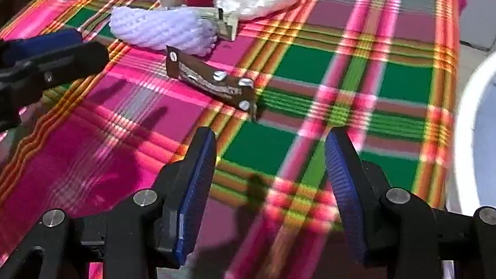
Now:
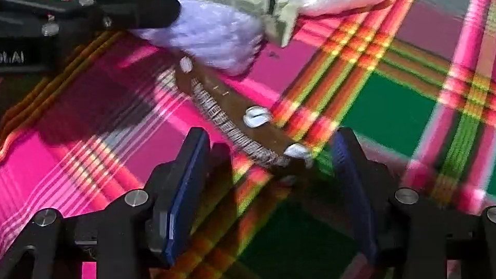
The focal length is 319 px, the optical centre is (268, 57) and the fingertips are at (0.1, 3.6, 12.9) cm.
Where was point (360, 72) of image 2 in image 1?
[282, 46]
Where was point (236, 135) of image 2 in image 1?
[208, 85]
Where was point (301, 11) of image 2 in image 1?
[241, 17]
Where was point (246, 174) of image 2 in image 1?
[219, 110]
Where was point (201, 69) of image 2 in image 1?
[183, 57]
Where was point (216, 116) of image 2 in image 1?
[196, 79]
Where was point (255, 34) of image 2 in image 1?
[213, 34]
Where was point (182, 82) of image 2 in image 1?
[171, 67]
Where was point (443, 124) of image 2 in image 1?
[339, 64]
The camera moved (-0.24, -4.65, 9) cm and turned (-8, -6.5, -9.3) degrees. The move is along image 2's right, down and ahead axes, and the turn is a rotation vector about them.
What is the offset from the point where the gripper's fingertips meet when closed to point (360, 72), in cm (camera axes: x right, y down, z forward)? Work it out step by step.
Same point in image 1: (282, 46)
Lens distortion: small
With the camera's turn undone = (282, 46) rotated by (8, 6.5, 9.3) degrees = (324, 6)
Parallax in y = 6 − 72 = -66 px
Pixels from centre = 6 − 57 = -51 px
Depth = (focal length × move down − pixels from centre × move ahead) ÷ parallax = (319 × (-4.65) − (-51) × 9) ÷ (-66) = (-1483.35 − (-459)) ÷ (-66) = -1024.35 ÷ (-66) = 15.5 cm
Right of the camera = (x − centre x) × depth ÷ focal length = (360 − 268) × 15.5 ÷ 319 = 4.5 cm
Down from the camera = (y − centre y) × depth ÷ focal length = (72 − 57) × 15.5 ÷ 319 = 0.7 cm
From the fingertips = (right, down, depth) − fingertips = (4.5, 0.7, 15.5) − (0.1, 3.6, 12.9) = (4.4, -2.9, 2.6) cm
Would closing now pinch that exact spot? no
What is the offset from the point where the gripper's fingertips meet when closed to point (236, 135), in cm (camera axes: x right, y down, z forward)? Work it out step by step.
Same point in image 1: (208, 85)
Lens distortion: small
With the camera's turn undone = (208, 85) rotated by (8, 6.5, 9.3) degrees = (245, 33)
Parallax in y = 33 − 135 = -102 px
Pixels from centre = 33 − 57 = -24 px
Depth = (focal length × move down − pixels from centre × move ahead) ÷ parallax = (319 × (-4.65) − (-24) × 9) ÷ (-102) = (-1483.35 − (-216)) ÷ (-102) = -1267.35 ÷ (-102) = 12.4 cm
Right of the camera = (x − centre x) × depth ÷ focal length = (236 − 268) × 12.4 ÷ 319 = -1.2 cm
Down from the camera = (y − centre y) × depth ÷ focal length = (135 − 57) × 12.4 ÷ 319 = 3.0 cm
From the fingertips = (right, down, depth) − fingertips = (-1.2, 3.0, 12.4) − (0.1, 3.6, 12.9) = (-1.3, -0.6, -0.5) cm
Would closing now pinch that exact spot? yes
